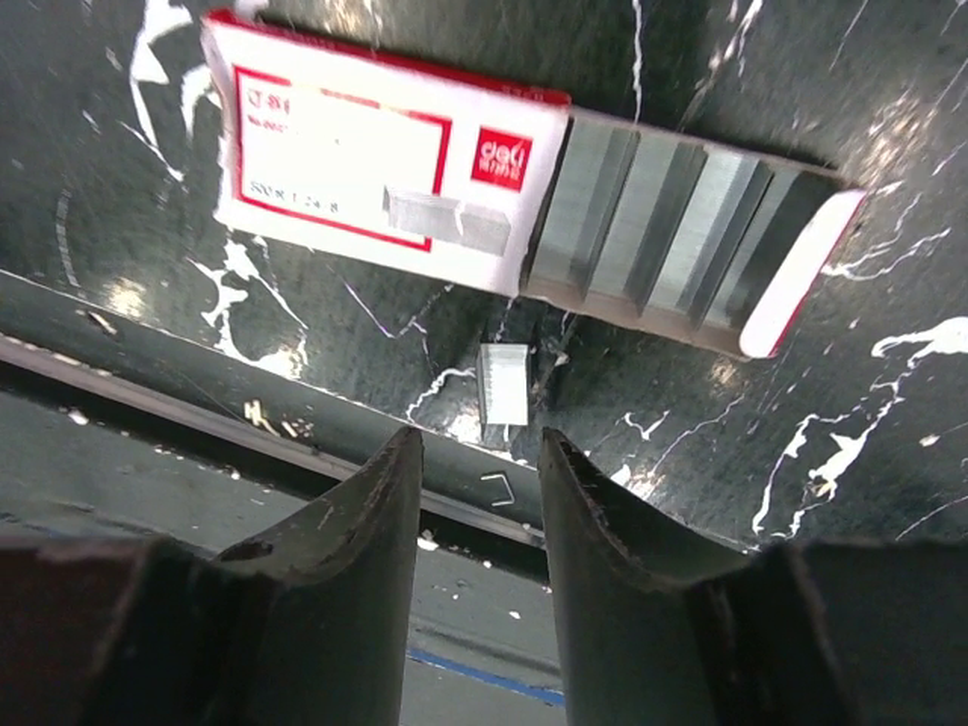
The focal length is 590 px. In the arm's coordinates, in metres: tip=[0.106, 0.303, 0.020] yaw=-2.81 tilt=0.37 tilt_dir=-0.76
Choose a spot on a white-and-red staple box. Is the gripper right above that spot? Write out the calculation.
White-and-red staple box: pixel (377, 159)
Going straight down, the gripper lands at: (490, 421)
Error right in the image ≈ -0.020 m
Error up in the image ≈ 0.069 m
Image right, in the arm's axes = (cos(yaw), sin(yaw)) = (cos(-2.81), sin(-2.81)) = (-0.946, -0.326)
Image up, in the arm's axes = (-sin(yaw), cos(yaw)) = (0.326, -0.946)
Move = error right × image right + error up × image up = -0.020 × (-0.946, -0.326) + 0.069 × (0.326, -0.946) = (0.041, -0.059) m
Goal = tip + move = (0.106, 0.303) + (0.041, -0.059) = (0.147, 0.244) m
Distance to move = √(0.041² + (-0.059)²) = 0.072 m
Lined up (within 0.02 m)? 0.072 ≥ 0.02, so no
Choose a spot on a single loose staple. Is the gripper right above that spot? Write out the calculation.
Single loose staple: pixel (507, 487)
Going straight down, the gripper lands at: (490, 421)
Error right in the image ≈ 0.002 m
Error up in the image ≈ -0.040 m
Image right, in the arm's axes = (cos(yaw), sin(yaw)) = (cos(-2.81), sin(-2.81)) = (-0.946, -0.326)
Image up, in the arm's axes = (-sin(yaw), cos(yaw)) = (0.326, -0.946)
Move = error right × image right + error up × image up = 0.002 × (-0.946, -0.326) + (-0.040) × (0.326, -0.946) = (-0.015, 0.037) m
Goal = tip + move = (0.106, 0.303) + (-0.015, 0.037) = (0.091, 0.340) m
Distance to move = √((-0.015)² + 0.037²) = 0.040 m
Lined up (within 0.02 m)? 0.040 ≥ 0.02, so no
